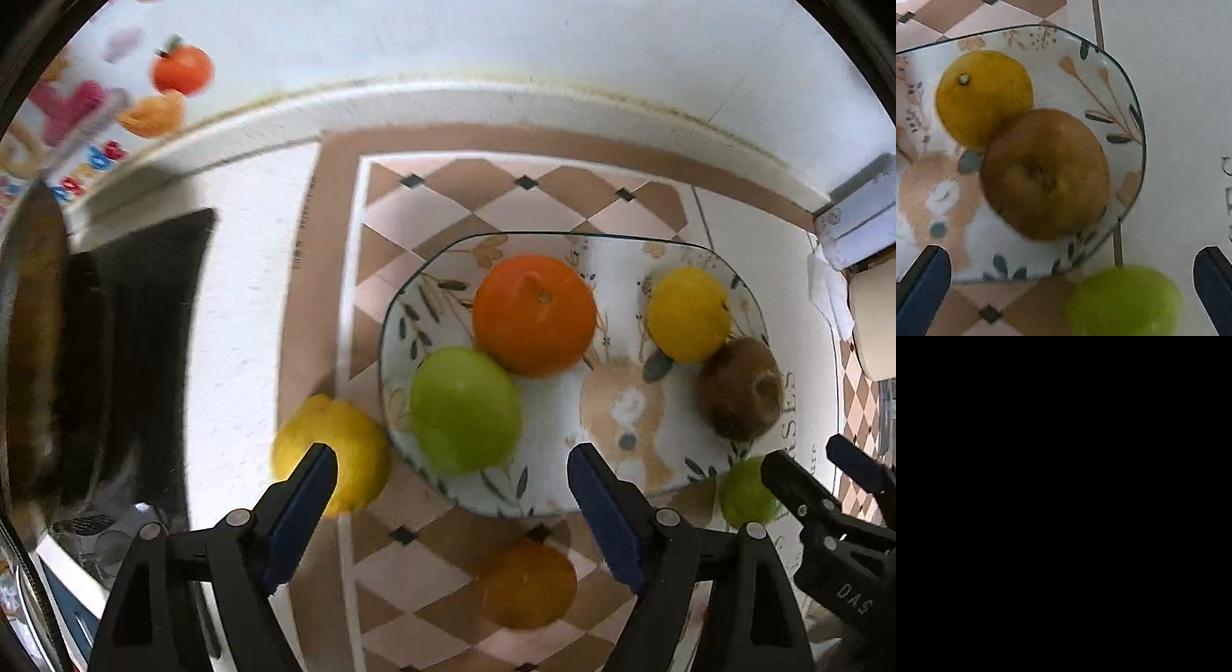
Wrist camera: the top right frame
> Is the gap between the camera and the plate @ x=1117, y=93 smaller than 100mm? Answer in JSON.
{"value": false}
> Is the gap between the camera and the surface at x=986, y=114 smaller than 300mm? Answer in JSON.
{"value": true}
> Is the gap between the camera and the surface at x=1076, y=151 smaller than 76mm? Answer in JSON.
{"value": false}
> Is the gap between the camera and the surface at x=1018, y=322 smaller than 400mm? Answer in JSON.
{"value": true}
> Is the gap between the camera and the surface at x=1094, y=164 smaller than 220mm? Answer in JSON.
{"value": true}
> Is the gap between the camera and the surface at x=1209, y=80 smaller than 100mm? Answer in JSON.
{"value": false}
